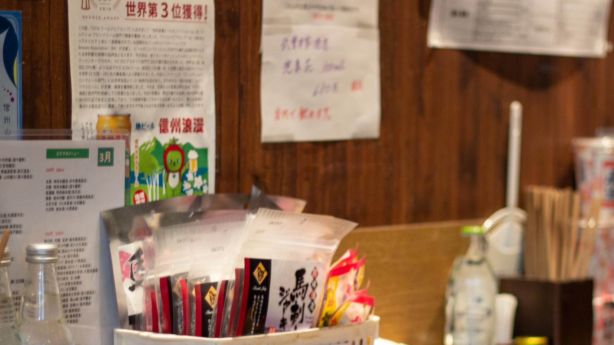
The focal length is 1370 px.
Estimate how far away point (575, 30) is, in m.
1.846
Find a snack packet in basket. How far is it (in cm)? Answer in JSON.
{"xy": [285, 270], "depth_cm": 137.2}
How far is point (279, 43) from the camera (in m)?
1.520
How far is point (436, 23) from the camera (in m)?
1.675
